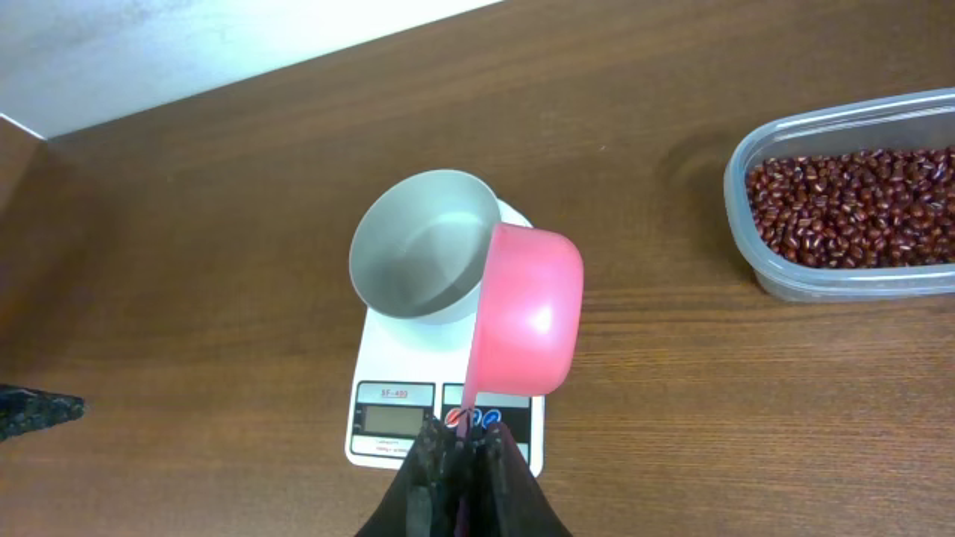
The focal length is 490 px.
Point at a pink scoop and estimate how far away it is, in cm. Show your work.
Position in the image: (531, 284)
Opposite edges: (515, 394), (542, 230)
Size in the image = √((542 - 515)² + (394 - 230)²) = 166 px
True size ≈ 3.9 cm
Depth = focal length × true size / size in the image = 490 × 3.9 / 166 = 11.5 cm
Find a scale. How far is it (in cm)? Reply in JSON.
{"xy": [412, 352], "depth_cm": 38.0}
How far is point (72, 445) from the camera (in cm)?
50.2
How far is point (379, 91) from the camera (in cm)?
58.4
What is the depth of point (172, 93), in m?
0.746
